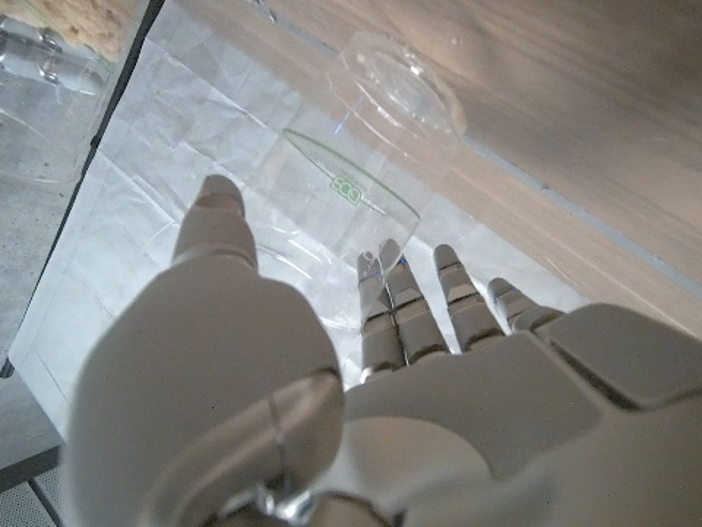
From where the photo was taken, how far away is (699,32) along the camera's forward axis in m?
0.07

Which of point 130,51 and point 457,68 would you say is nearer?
point 457,68

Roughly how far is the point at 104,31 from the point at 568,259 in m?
0.40

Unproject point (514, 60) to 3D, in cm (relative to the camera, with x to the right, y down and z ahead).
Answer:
(6.5, -7.4, 12.7)

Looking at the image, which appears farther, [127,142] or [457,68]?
[127,142]

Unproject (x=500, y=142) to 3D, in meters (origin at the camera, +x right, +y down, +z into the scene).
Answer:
(0.094, -0.069, 0.199)

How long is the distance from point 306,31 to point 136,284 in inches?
25.32

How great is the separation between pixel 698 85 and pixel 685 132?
20mm

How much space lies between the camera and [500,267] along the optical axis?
0.46 meters

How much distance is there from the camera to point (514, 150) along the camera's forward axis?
0.19 metres

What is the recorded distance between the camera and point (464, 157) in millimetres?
270

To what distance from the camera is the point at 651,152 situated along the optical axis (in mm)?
115

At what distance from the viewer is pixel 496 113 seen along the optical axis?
171 mm

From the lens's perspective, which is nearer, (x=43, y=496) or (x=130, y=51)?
(x=130, y=51)

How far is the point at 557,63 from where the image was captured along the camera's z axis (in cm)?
11.2

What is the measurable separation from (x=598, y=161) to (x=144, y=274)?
79.3 centimetres

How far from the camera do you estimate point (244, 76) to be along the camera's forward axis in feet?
2.12

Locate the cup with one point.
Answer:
[353, 198]
